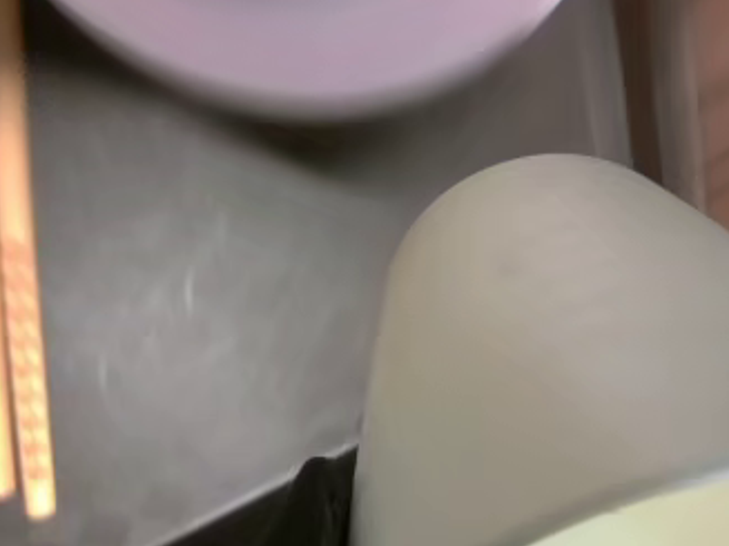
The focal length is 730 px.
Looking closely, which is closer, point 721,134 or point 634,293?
point 634,293

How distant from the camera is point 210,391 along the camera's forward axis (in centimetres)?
19.2

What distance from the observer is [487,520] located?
0.065 meters

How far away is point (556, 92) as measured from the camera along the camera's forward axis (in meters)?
0.197

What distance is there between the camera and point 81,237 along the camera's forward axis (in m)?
0.163

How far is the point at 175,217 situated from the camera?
0.558 ft

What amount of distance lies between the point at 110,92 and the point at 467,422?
0.114m

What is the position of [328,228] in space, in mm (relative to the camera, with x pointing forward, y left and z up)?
(187, 9, 12)

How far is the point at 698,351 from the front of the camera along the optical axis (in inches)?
2.96

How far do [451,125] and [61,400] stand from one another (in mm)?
120

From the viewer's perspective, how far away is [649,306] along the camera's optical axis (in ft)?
0.278

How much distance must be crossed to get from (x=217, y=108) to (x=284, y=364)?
0.072m

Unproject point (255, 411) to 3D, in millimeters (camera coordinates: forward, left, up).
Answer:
(199, 30, -38)

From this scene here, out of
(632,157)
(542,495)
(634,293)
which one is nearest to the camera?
(542,495)

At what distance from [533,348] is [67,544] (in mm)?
161

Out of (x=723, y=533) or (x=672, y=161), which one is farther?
(x=672, y=161)

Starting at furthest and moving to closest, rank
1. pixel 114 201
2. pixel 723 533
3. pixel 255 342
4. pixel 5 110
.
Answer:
pixel 255 342, pixel 114 201, pixel 5 110, pixel 723 533

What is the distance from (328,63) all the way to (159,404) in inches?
3.96

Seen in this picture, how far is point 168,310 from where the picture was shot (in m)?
0.179

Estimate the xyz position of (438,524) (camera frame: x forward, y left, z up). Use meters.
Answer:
(0.068, -0.007, -0.023)

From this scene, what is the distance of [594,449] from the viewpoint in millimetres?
66

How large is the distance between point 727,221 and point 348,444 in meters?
0.145

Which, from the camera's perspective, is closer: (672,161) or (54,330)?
(54,330)
